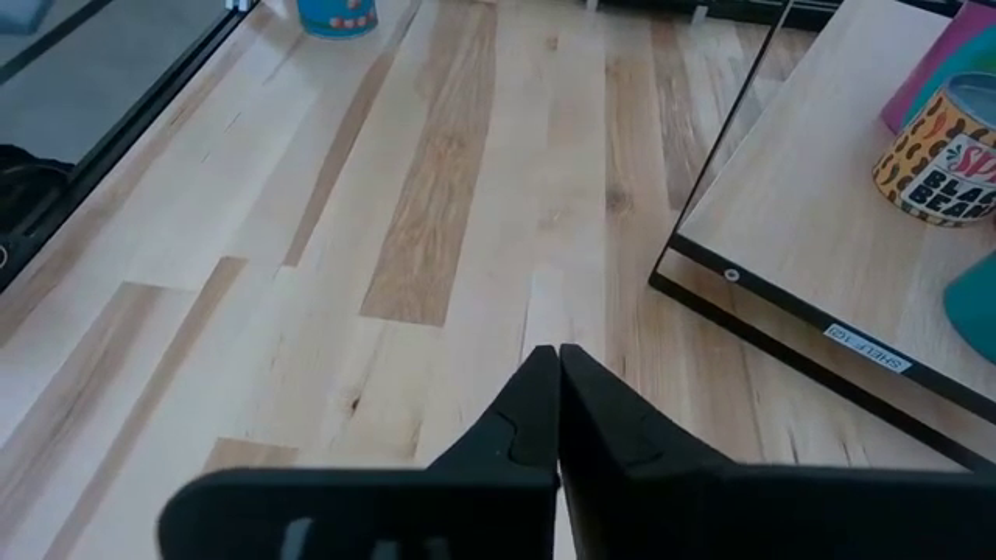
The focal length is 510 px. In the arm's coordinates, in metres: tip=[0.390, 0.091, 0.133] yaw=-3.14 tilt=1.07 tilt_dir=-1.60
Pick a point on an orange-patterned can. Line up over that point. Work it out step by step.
Orange-patterned can: at (936, 170)
Spot straight below the gripper: (511, 541)
Gap right in the image: about 0.232 m
Gap up in the image: about 0.172 m
Image right, in the arm's axes = (cos(yaw), sin(yaw)) = (cos(-3.14), sin(-3.14)) = (-1.000, -0.002)
Image up, in the arm's axes = (-sin(yaw), cos(yaw)) = (0.002, -1.000)
Move = gap right * image right + gap up * image up = 0.232 * (-1.000, -0.002) + 0.172 * (0.002, -1.000) = (-0.232, -0.172) m
New position = tip + move = (0.390, 0.091) + (-0.232, -0.172) = (0.158, -0.081) m
Length of the move = sqrt((-0.232)^2 + (-0.172)^2) = 0.289 m
Lined up already (within 0.02 m)? 0.289 >= 0.02, so no
